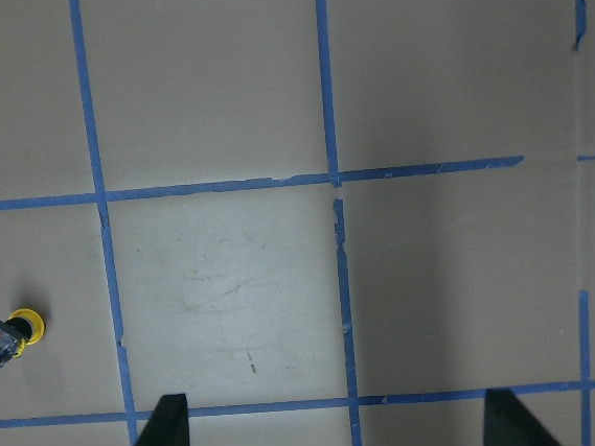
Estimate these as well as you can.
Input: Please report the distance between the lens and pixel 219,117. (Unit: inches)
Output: 19.2 in
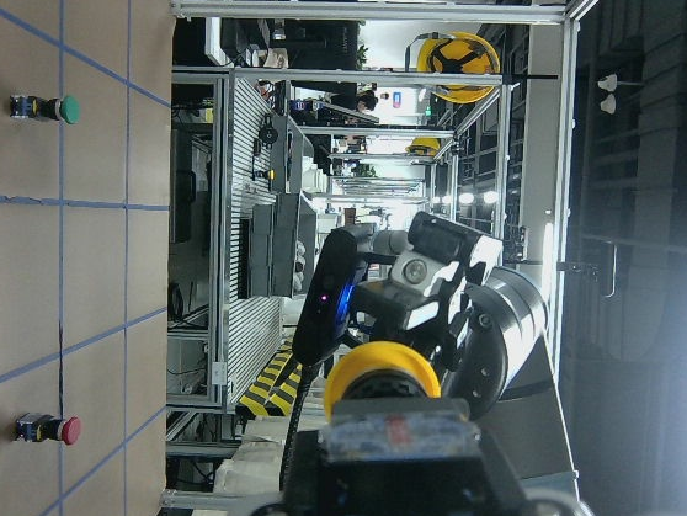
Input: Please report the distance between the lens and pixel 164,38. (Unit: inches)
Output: 51.1 in
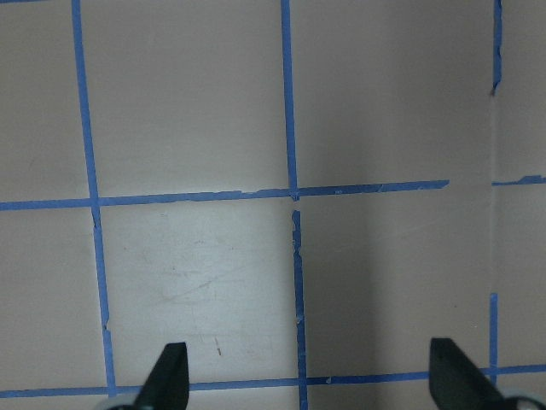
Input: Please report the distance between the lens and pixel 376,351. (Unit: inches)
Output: 19.7 in
